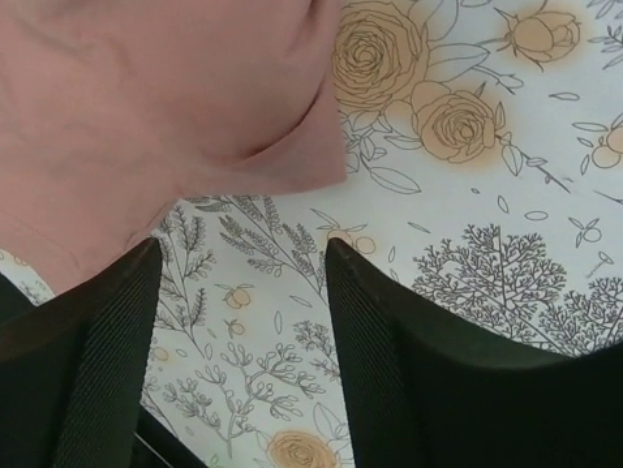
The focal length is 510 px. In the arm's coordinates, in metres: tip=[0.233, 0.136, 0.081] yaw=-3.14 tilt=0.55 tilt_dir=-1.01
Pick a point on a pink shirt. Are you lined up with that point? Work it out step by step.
Pink shirt: at (73, 47)
Going straight down, the gripper lands at: (293, 171)
Error right in the image ≈ -0.099 m
Error up in the image ≈ 0.043 m
Image right, in the arm's axes = (cos(yaw), sin(yaw)) = (cos(-3.14), sin(-3.14)) = (-1.000, -0.002)
Image up, in the arm's axes = (-sin(yaw), cos(yaw)) = (0.002, -1.000)
Move = error right * image right + error up * image up = -0.099 * (-1.000, -0.002) + 0.043 * (0.002, -1.000) = (0.099, -0.043) m
Target = tip + move = (0.233, 0.136) + (0.099, -0.043) = (0.332, 0.093) m
Length of the move = sqrt(0.099^2 + (-0.043)^2) = 0.108 m
Lined up (within 0.02 m)? 0.108 >= 0.02, so no
